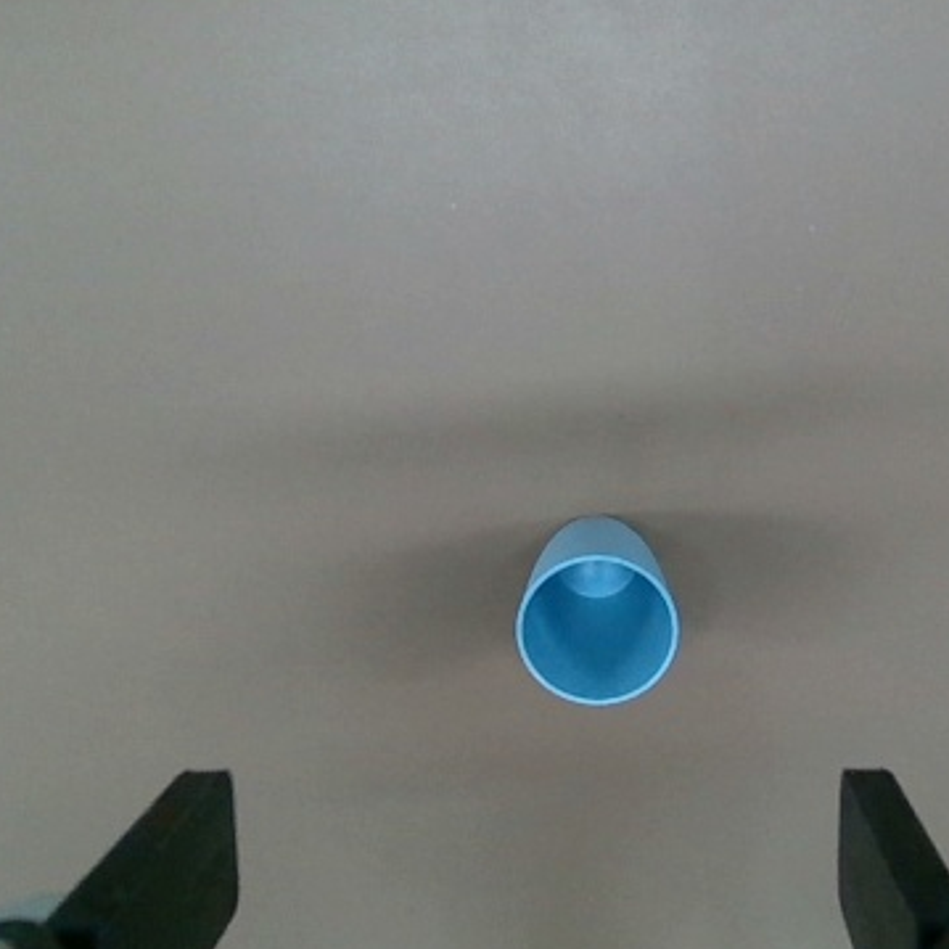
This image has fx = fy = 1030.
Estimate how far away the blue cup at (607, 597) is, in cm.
54.3
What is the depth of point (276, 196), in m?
0.540
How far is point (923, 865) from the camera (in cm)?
11.9
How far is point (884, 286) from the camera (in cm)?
55.7
